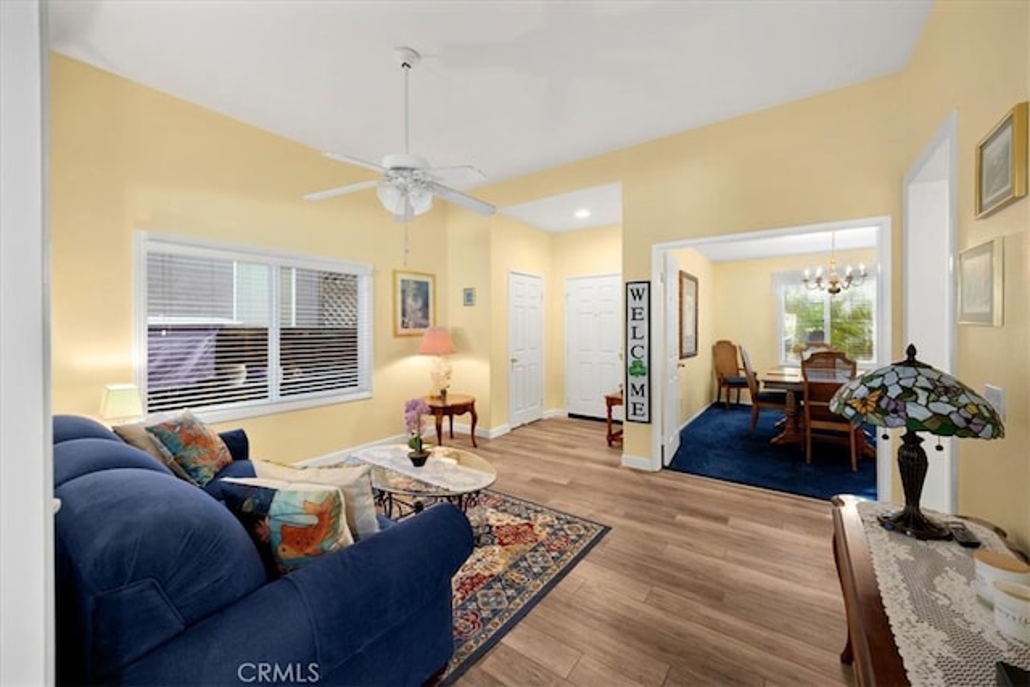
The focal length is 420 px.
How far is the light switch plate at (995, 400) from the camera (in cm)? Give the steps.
Endpoints: (983, 387), (1005, 416)
Real size ≈ 12.5 cm
Size in pixels = √((1005 - 983)² + (416 - 387)²) = 36 px
Depth = focal length · real size / size in pixels = 420 · 12.5 / 36 = 145.8 cm
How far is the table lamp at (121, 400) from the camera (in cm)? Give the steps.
Endpoints: (100, 406), (143, 406)
Real size ≈ 26.5 cm
Size in pixels = 143 - 100 = 43 px
Depth = focal length · real size / size in pixels = 420 · 26.5 / 43 = 258.8 cm
